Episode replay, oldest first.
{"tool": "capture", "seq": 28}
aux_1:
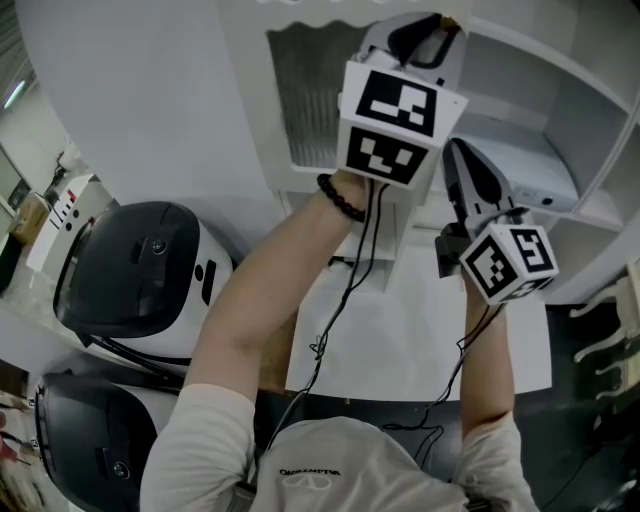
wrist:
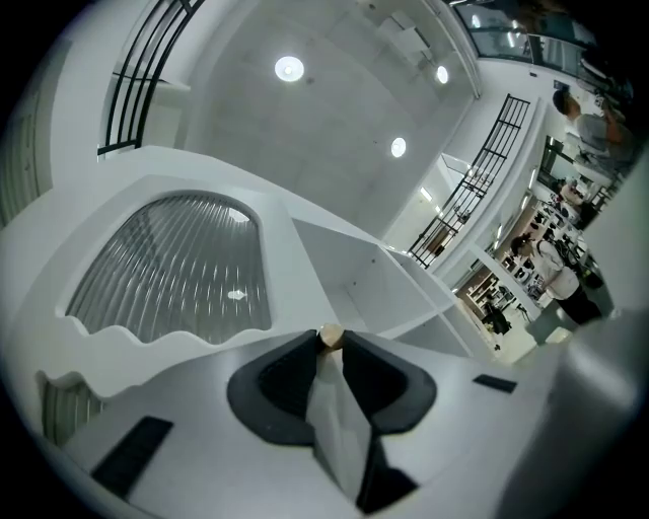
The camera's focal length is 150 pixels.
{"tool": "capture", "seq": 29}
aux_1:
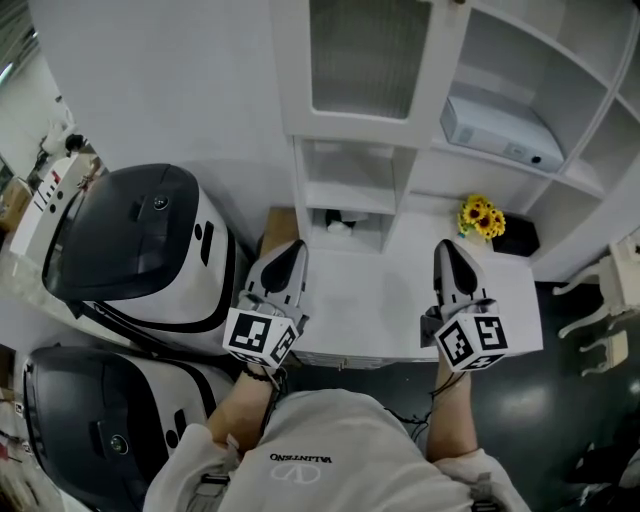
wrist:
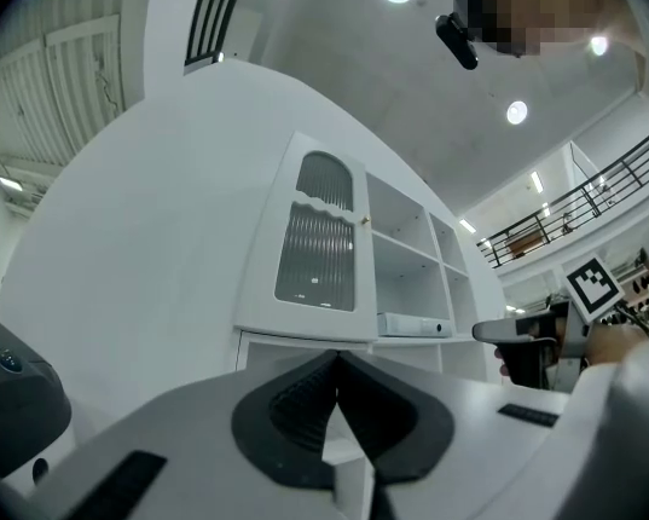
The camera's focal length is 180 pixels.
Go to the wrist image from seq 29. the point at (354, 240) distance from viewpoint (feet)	1.6
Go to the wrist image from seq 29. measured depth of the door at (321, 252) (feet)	1.4
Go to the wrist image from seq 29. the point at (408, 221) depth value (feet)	3.0
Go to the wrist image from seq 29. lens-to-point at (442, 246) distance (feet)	3.2
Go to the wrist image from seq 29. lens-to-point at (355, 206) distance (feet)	1.8
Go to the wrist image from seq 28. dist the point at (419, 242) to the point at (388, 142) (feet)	11.6
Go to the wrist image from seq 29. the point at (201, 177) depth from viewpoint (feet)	2.1
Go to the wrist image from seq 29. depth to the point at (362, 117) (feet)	13.0
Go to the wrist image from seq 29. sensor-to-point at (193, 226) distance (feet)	1.8
